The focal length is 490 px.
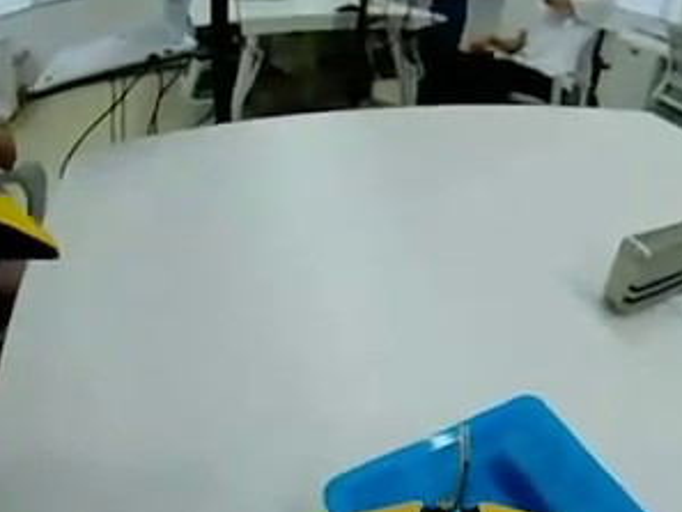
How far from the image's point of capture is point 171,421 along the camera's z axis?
28.4 centimetres

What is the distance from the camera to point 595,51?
2.038m

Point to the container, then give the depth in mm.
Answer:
(611, 508), 182 mm

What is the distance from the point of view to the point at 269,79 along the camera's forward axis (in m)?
2.675

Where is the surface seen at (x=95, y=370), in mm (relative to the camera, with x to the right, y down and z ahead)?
(-181, 79, 314)

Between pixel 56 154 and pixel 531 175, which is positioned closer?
pixel 531 175

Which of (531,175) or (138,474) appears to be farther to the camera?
(531,175)

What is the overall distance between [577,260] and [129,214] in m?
0.461

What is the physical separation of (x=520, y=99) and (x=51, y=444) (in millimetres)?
2256

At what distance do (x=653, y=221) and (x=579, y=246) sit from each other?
0.473ft

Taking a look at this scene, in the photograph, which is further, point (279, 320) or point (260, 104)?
point (260, 104)

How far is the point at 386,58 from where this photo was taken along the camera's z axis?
94.82 inches

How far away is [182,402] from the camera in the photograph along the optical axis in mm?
295

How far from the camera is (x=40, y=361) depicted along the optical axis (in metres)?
0.317

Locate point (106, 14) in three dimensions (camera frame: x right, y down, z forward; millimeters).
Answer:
(-2259, -2158, 3702)

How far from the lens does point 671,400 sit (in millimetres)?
282

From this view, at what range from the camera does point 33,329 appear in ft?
1.129

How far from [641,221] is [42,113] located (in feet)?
12.964
